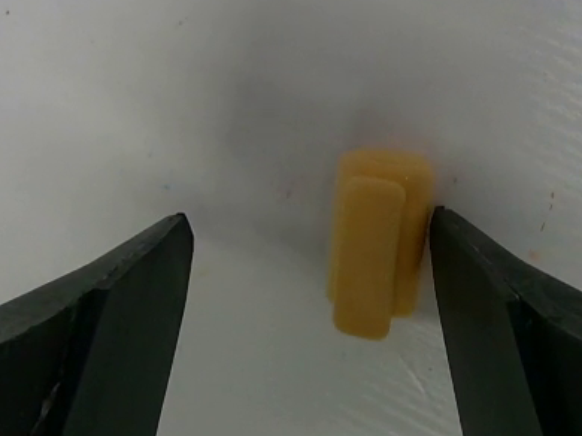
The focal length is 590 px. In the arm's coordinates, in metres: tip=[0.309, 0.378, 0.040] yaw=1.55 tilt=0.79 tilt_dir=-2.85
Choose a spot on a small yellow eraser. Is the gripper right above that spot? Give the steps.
Small yellow eraser: pixel (385, 188)
Going straight down, the gripper lands at: (325, 214)
Error right in the picture ~ 0.020 m
Error up in the picture ~ 0.011 m
Picture right, in the arm's axes = (cos(yaw), sin(yaw)) = (cos(1.55), sin(1.55)) = (0.021, 1.000)
Picture up, in the arm's axes = (-sin(yaw), cos(yaw)) = (-1.000, 0.021)
Move = error right * picture right + error up * picture up = 0.020 * (0.021, 1.000) + 0.011 * (-1.000, 0.021) = (-0.011, 0.020) m
Target = tip + move = (0.309, 0.378) + (-0.011, 0.020) = (0.298, 0.398) m
Length of the move = sqrt((-0.011)**2 + 0.020**2) = 0.023 m
Lined up (within 0.02 m)? 0.023 >= 0.02, so no
